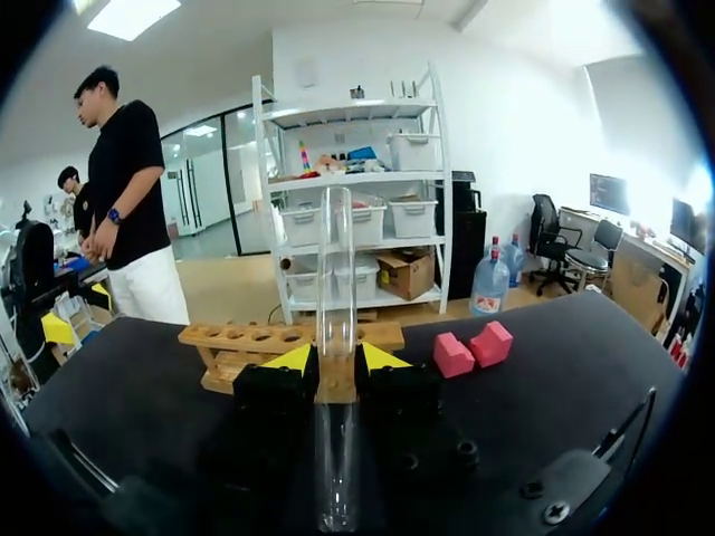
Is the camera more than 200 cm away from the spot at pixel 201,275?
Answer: Yes.
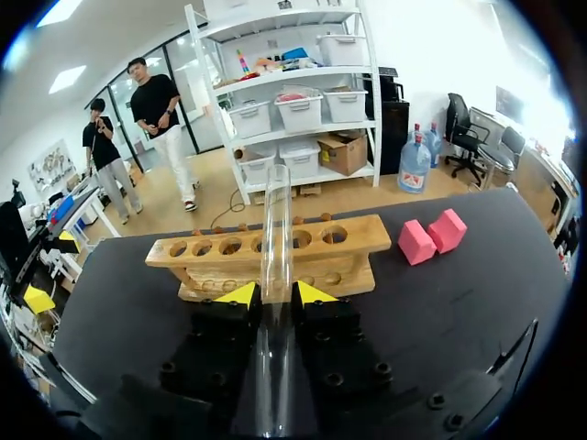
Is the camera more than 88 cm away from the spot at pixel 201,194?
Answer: Yes.
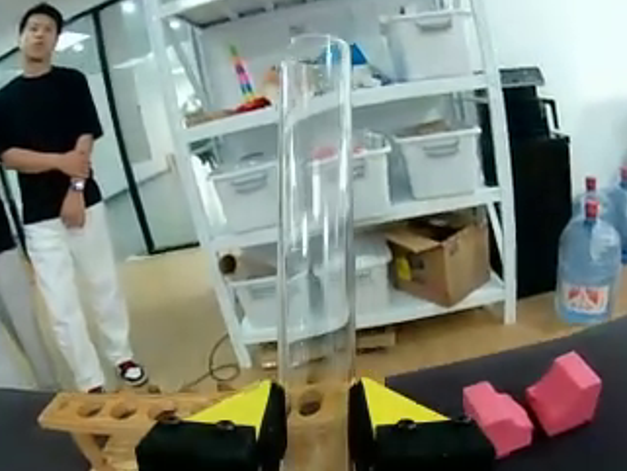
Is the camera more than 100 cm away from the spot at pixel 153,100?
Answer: Yes.
